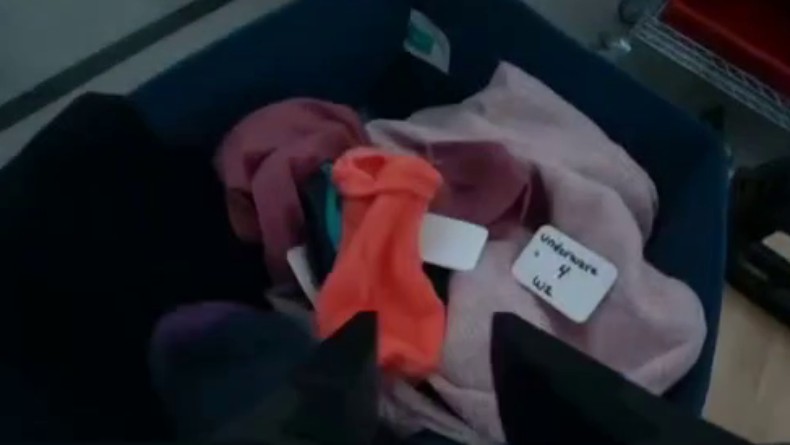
What two moves in the plane normal to the approach direction would put the TCP in line with the pink garment at pixel (299, 132)?
Answer:
5.9 centimetres to the left, 1.6 centimetres up.
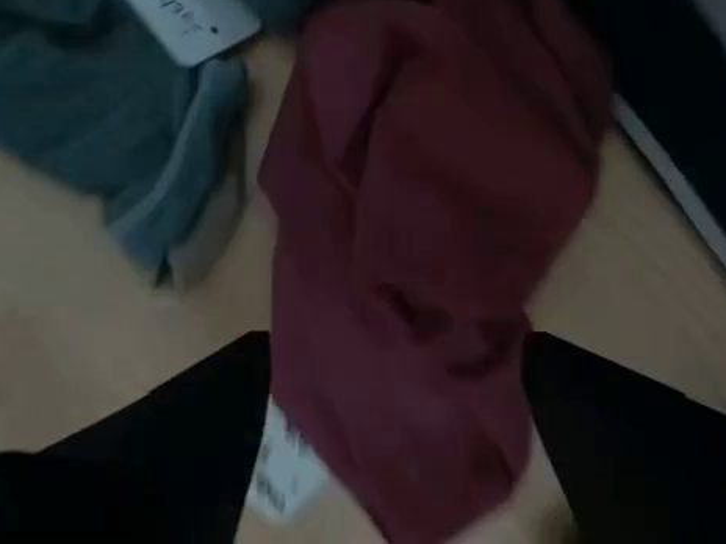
What two moves in the plane normal to the approach direction would put the TCP in line with the pink garment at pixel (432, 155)?
Answer:
1.7 centimetres to the right, 3.0 centimetres up.
